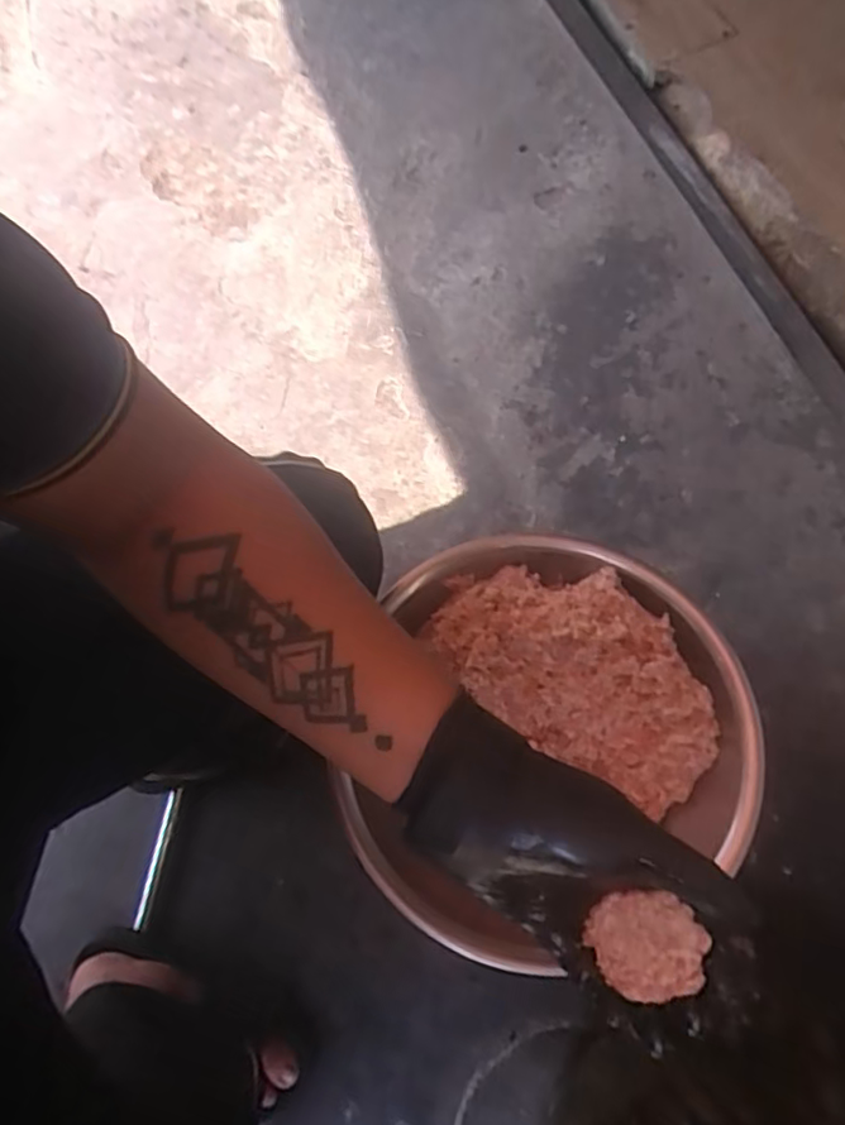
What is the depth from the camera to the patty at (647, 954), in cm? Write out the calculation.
Edge pixels: (583, 944), (712, 944)
Real size across the view ~ 6.4 cm
Apparent size = 712 - 583 = 129 px
Focal length ~ 710 px
Depth = focal length * real size / apparent size = 710 * 6.4 / 129 = 35.2 cm
